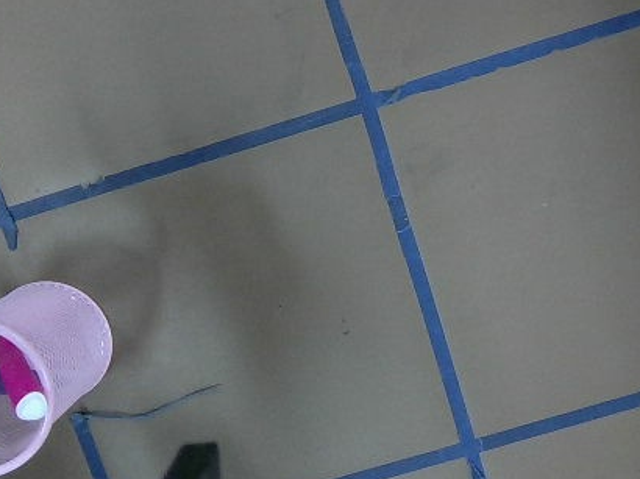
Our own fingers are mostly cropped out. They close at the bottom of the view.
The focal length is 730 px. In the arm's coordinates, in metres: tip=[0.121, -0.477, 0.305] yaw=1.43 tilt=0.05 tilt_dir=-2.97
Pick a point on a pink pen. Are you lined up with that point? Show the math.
Pink pen: pixel (24, 389)
Spot straight below the gripper: (410, 254)
Gap right in the image: about -0.214 m
Gap up in the image: about -0.059 m
Image right, in the arm's axes = (cos(yaw), sin(yaw)) = (cos(1.43), sin(1.43)) = (0.140, 0.990)
Image up, in the arm's axes = (-sin(yaw), cos(yaw)) = (-0.990, 0.140)
Move = gap right * image right + gap up * image up = -0.214 * (0.140, 0.990) + (-0.059) * (-0.990, 0.140) = (0.028, -0.220) m
Goal = tip + move = (0.121, -0.477) + (0.028, -0.220) = (0.149, -0.697) m
Length of the move = sqrt(0.028^2 + (-0.220)^2) = 0.222 m
Lined up (within 0.02 m)? 0.222 >= 0.02, so no
